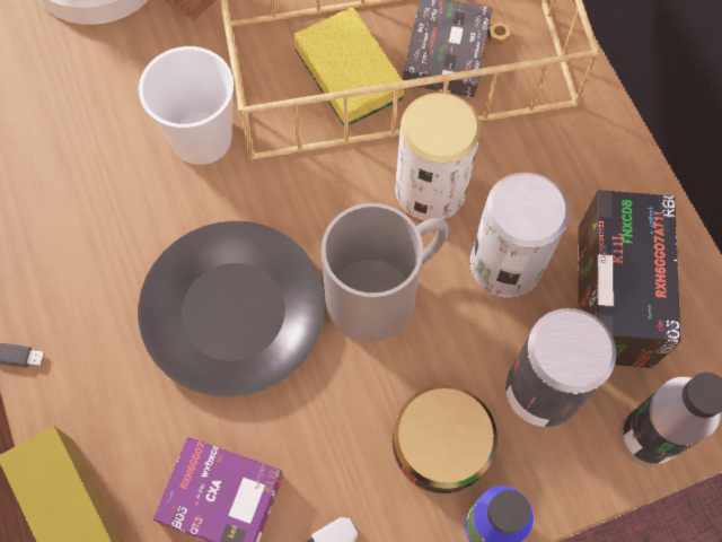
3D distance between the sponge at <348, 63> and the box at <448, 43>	10cm
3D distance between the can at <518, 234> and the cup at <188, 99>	35cm
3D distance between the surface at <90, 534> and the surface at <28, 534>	53cm
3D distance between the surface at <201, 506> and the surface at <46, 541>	12cm
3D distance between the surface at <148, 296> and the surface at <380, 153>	26cm
